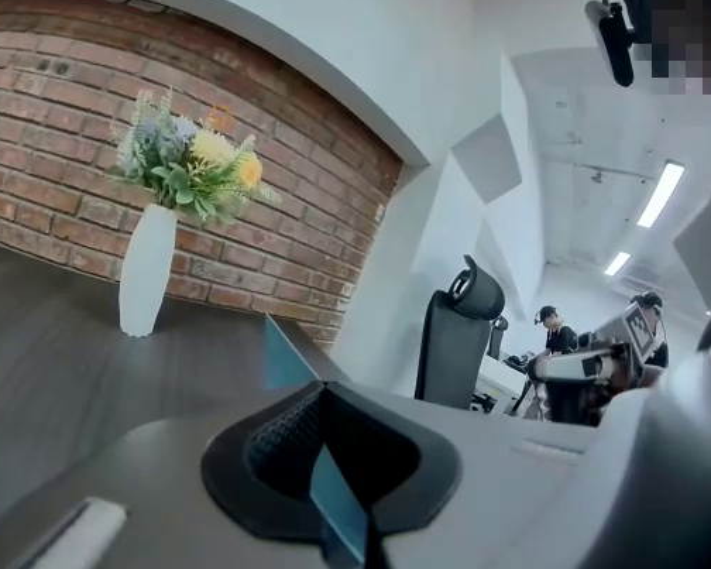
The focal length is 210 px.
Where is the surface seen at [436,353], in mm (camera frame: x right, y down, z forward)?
(226, 188, 568)

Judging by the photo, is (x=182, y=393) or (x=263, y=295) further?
(x=263, y=295)

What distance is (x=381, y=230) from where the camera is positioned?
2.508 feet

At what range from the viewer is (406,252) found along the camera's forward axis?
0.671m

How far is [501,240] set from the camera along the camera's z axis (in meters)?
1.271

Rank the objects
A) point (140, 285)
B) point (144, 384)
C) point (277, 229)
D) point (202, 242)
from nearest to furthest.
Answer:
1. point (144, 384)
2. point (140, 285)
3. point (202, 242)
4. point (277, 229)

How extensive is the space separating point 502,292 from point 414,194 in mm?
491

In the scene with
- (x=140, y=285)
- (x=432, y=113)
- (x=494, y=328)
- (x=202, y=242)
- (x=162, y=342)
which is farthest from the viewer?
(x=494, y=328)

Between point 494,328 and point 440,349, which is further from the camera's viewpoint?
point 494,328

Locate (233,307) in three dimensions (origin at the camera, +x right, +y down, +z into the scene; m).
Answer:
(-0.326, 0.062, 0.512)

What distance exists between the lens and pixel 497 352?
2309 mm

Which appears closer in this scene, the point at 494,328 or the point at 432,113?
the point at 432,113

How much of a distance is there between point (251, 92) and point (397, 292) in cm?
68.6

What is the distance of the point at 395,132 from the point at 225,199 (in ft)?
1.801

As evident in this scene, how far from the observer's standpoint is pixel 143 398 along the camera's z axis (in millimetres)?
153

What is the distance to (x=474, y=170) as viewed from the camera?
2.336ft

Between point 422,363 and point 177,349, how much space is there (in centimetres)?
54.8

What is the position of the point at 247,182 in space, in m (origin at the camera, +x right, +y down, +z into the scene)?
(-0.134, -0.131, 0.233)

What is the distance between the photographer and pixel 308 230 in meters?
0.597

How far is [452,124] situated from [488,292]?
1.910ft

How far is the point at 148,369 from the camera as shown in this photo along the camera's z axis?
0.631ft

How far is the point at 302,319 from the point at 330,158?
20.09 inches

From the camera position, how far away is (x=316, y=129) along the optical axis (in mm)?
517
